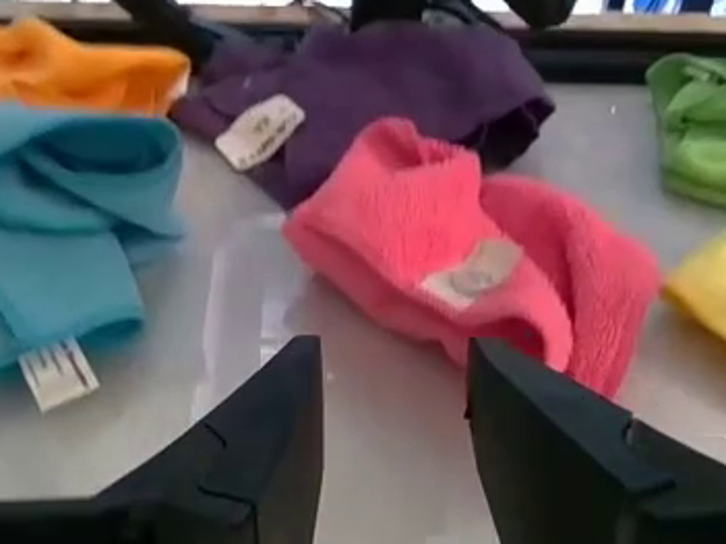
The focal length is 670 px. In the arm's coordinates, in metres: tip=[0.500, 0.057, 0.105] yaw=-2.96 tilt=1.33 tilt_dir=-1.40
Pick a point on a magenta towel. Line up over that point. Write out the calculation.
Magenta towel: at (398, 228)
Going straight down, the gripper lands: below the picture
Offset right in the picture ≈ 0.014 m
Offset up in the picture ≈ 0.136 m
Picture right, in the arm's axes = (cos(yaw), sin(yaw)) = (cos(-2.96), sin(-2.96)) = (-0.984, -0.181)
Picture up, in the arm's axes = (-sin(yaw), cos(yaw)) = (0.181, -0.984)
Move = offset right × picture right + offset up × picture up = 0.014 × (-0.984, -0.181) + 0.136 × (0.181, -0.984) = (0.011, -0.136) m
Goal = tip + move = (0.500, 0.057) + (0.011, -0.136) = (0.511, -0.079) m
Length of the move = √(0.011² + (-0.136)²) = 0.136 m
Lined up before the move (within 0.02 m)? 0.136 ≥ 0.02, so no
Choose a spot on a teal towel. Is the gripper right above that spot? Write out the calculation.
Teal towel: at (17, 218)
Going straight down, the gripper lands: below the picture
Offset right in the picture ≈ -0.130 m
Offset up in the picture ≈ 0.136 m
Picture right, in the arm's axes = (cos(yaw), sin(yaw)) = (cos(-2.96), sin(-2.96)) = (-0.984, -0.181)
Picture up, in the arm's axes = (-sin(yaw), cos(yaw)) = (0.181, -0.984)
Move = offset right × picture right + offset up × picture up = -0.130 × (-0.984, -0.181) + 0.136 × (0.181, -0.984) = (0.153, -0.110) m
Goal = tip + move = (0.500, 0.057) + (0.153, -0.110) = (0.653, -0.053) m
Length of the move = √(0.153² + (-0.110)²) = 0.188 m
Lined up (within 0.02 m)? 0.188 ≥ 0.02, so no
